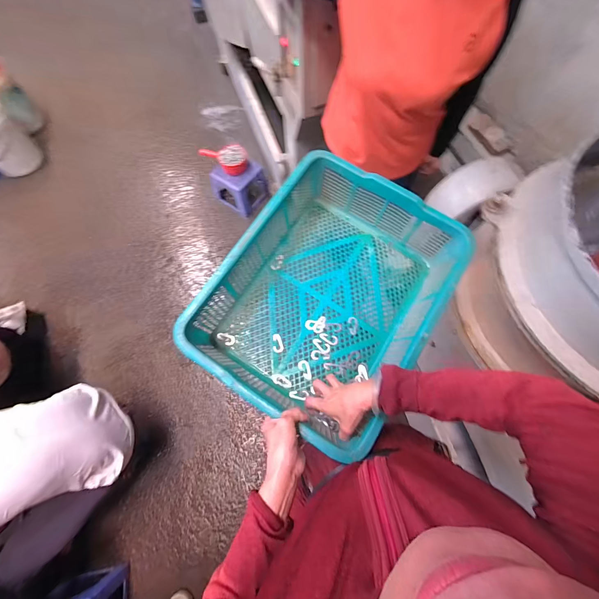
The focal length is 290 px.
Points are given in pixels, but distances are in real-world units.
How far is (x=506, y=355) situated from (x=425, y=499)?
0.527m

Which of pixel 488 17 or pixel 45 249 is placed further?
pixel 45 249

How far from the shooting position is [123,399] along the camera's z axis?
1.415m

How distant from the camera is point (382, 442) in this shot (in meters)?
0.485

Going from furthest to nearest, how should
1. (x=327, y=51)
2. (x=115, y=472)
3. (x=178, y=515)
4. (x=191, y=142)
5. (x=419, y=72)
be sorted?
(x=191, y=142)
(x=178, y=515)
(x=115, y=472)
(x=327, y=51)
(x=419, y=72)

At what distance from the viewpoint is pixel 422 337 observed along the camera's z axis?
1.645 ft

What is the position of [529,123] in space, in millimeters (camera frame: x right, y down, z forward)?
(1192, -913, 1517)

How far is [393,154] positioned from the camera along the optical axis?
34.00 inches

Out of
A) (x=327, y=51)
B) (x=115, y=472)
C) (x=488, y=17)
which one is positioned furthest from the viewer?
(x=115, y=472)

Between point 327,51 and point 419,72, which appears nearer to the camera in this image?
point 419,72

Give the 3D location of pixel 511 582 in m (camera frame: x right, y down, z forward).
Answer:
(0.051, 0.068, 0.070)

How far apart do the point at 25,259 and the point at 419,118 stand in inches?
79.93

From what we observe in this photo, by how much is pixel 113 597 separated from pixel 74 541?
0.301 m

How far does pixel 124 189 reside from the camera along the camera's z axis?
183.4 cm

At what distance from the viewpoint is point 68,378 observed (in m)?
1.497

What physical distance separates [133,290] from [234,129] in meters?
1.344

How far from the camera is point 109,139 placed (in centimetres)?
201.3

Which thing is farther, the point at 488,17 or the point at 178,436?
the point at 178,436

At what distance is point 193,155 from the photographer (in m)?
1.997

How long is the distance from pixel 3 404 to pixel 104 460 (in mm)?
481

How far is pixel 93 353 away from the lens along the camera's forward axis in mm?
1494

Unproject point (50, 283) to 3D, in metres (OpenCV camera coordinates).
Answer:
(-1.352, -0.088, 1.591)

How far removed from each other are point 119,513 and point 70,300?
1.072 meters
